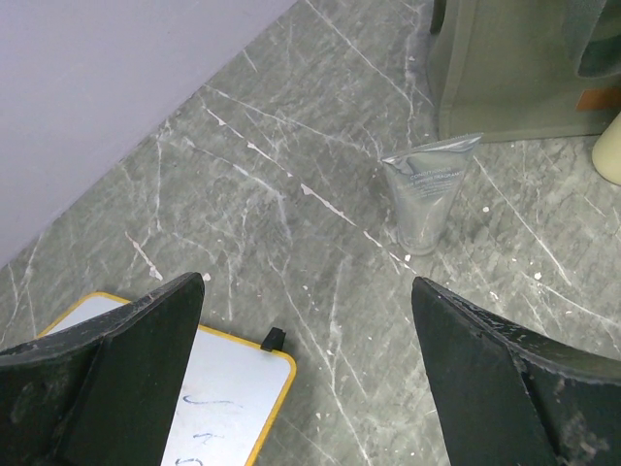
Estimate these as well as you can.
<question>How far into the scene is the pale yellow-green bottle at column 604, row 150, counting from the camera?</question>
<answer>16.6 inches.</answer>
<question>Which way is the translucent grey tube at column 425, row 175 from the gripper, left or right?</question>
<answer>Right.</answer>
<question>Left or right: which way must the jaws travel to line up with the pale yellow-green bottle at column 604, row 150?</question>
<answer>Right.</answer>
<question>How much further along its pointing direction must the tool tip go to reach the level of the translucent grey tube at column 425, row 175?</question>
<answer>6.1 inches.</answer>
